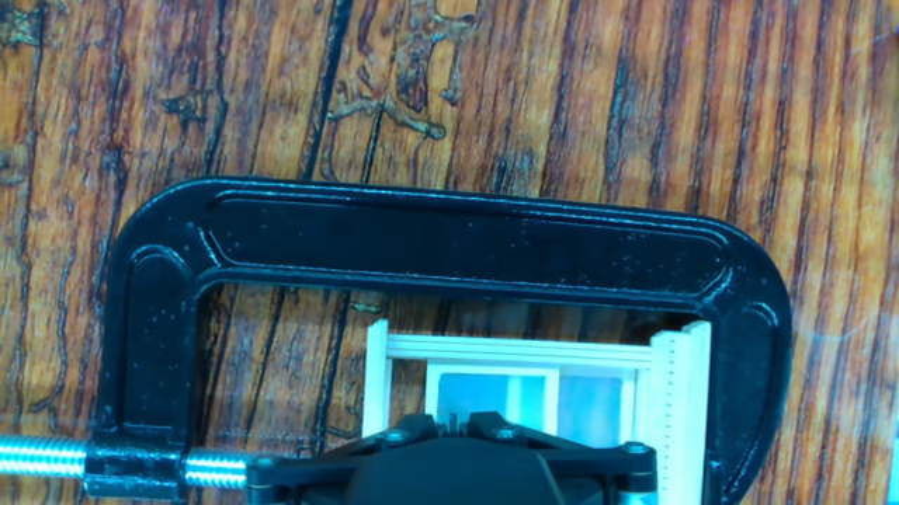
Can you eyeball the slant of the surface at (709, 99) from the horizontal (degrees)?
0 deg
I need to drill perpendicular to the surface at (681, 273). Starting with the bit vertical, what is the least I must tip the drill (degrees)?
4 deg
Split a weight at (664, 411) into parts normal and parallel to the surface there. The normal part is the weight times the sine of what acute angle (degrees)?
47 deg
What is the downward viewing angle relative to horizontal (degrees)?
85 deg
